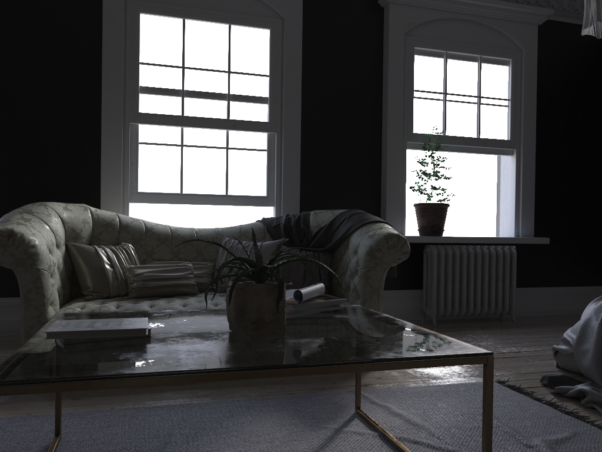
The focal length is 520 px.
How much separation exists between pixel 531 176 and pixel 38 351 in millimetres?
5596

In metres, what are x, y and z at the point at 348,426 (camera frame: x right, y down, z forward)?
(0.23, 0.91, 2.50)

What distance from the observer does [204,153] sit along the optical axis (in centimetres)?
498

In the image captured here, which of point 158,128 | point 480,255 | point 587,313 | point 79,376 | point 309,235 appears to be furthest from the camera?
point 480,255

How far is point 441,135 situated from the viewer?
5.61 meters

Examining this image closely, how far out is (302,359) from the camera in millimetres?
1527

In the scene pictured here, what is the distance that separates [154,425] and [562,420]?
79.8 inches

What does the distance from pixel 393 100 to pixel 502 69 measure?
1.45 metres

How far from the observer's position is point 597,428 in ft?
8.30

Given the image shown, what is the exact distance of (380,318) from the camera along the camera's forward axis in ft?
7.53

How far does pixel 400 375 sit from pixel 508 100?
151 inches

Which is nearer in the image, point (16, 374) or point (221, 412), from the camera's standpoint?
point (16, 374)

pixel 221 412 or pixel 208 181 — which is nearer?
pixel 221 412

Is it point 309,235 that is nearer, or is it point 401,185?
point 309,235

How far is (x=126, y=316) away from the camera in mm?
2227

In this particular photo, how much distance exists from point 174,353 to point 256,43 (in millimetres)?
4122

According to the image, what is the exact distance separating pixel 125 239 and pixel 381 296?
6.73 ft

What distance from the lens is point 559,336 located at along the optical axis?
15.9 feet

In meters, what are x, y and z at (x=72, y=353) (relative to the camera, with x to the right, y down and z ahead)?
(-0.69, 0.35, 1.57)

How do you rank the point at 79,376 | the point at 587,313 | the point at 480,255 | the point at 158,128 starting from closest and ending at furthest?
1. the point at 79,376
2. the point at 587,313
3. the point at 158,128
4. the point at 480,255

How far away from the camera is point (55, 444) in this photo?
2.20 meters

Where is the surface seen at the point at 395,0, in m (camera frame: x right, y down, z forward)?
(0.97, -2.43, 5.37)

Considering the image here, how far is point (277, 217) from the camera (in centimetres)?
463
